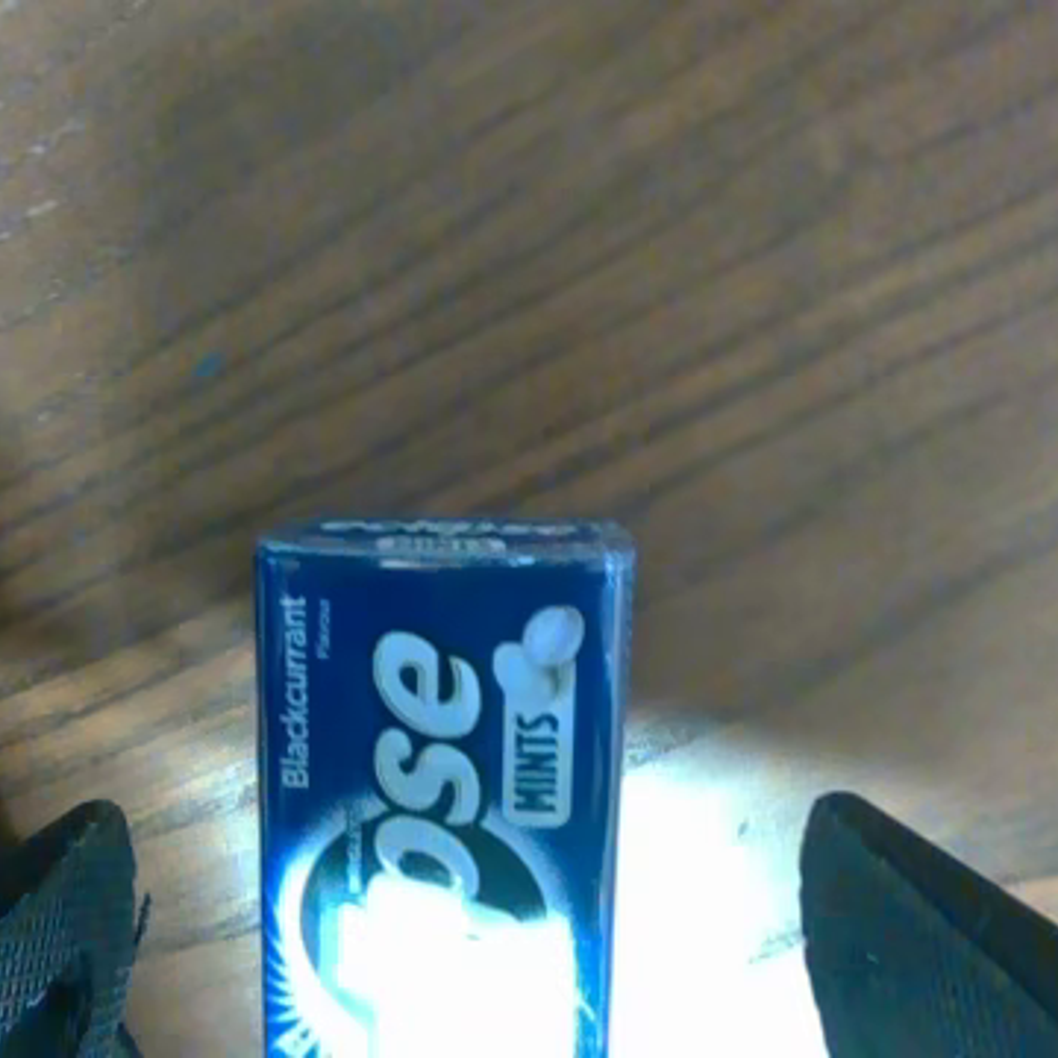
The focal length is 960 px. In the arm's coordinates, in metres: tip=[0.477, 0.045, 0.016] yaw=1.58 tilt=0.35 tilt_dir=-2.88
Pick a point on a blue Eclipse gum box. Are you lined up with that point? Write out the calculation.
Blue Eclipse gum box: pixel (445, 621)
Spot straight below the gripper: (454, 857)
Error right in the picture ~ -0.001 m
Error up in the picture ~ 0.025 m
Picture right, in the arm's axes = (cos(yaw), sin(yaw)) = (cos(1.58), sin(1.58)) = (-0.009, 1.000)
Picture up, in the arm's axes = (-sin(yaw), cos(yaw)) = (-1.000, -0.009)
Move = error right * picture right + error up * picture up = -0.001 * (-0.009, 1.000) + 0.025 * (-1.000, -0.009) = (-0.025, -0.001) m
New position = tip + move = (0.477, 0.045) + (-0.025, -0.001) = (0.452, 0.044) m
Length of the move = sqrt((-0.025)**2 + (-0.001)**2) = 0.025 m
Lined up (within 0.02 m)? 0.025 >= 0.02, so no
